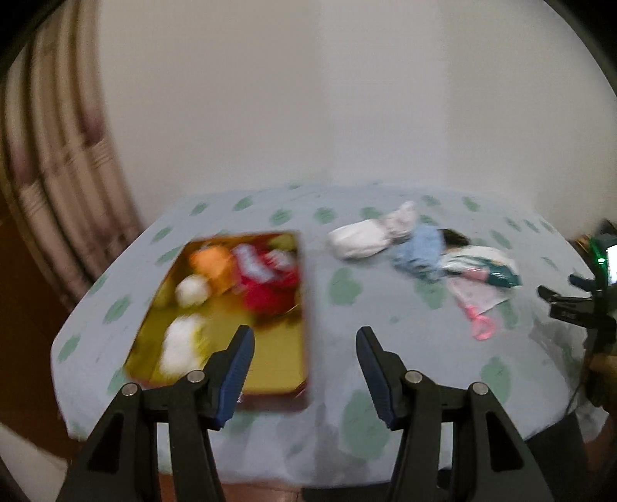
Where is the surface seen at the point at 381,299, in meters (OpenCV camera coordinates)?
(0.097, 0.042, 0.287)

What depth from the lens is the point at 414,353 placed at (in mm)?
219

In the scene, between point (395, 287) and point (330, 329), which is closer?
point (330, 329)

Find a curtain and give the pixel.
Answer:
[58,166]

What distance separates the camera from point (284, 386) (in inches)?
8.29

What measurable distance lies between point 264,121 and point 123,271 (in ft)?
1.534

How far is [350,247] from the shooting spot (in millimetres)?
336

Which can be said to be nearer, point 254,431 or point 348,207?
point 254,431

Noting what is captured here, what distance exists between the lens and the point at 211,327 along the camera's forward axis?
269 millimetres

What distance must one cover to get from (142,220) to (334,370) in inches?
34.20

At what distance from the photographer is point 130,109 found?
45.7 centimetres

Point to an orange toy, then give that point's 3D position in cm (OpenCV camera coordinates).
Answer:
(214, 267), at (-11.8, 0.1, 29.4)

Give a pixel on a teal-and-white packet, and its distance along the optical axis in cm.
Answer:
(490,267), 26.5 cm

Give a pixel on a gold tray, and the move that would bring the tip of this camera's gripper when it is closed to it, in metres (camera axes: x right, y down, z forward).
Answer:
(270, 371), offset (-0.035, 0.073, 0.095)

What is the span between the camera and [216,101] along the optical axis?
1.530ft

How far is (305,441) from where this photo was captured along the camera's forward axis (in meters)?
0.158

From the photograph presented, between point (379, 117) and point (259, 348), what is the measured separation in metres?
0.545

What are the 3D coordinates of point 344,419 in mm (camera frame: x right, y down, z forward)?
(35, 134, 174)

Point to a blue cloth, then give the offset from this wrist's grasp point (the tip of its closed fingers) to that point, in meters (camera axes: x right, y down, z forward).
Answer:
[420,251], offset (0.167, -0.056, 0.181)

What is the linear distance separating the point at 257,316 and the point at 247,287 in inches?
1.57

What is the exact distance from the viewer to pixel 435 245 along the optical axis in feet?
1.081
